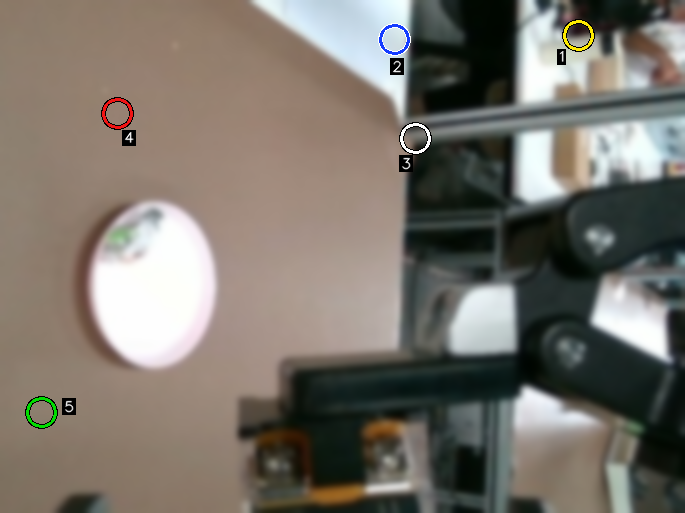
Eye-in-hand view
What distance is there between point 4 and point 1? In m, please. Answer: 1.975 meters
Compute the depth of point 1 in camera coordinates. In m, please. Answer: 2.419 meters
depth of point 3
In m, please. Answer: 1.391 meters
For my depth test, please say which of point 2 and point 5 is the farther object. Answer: Point 2
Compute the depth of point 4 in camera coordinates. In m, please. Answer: 0.813 meters
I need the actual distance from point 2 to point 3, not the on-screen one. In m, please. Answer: 0.183 meters
